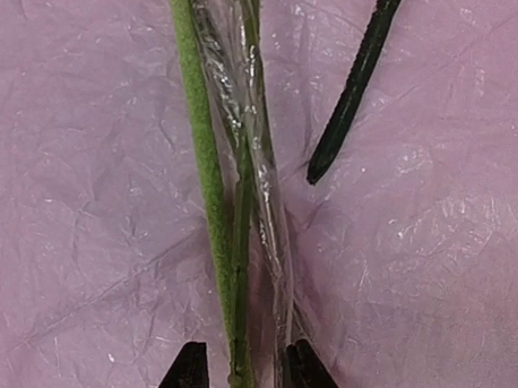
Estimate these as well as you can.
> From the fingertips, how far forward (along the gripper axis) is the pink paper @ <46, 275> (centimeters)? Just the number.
2.9
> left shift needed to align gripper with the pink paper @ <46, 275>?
yes
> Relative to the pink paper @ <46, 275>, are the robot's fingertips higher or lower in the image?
lower
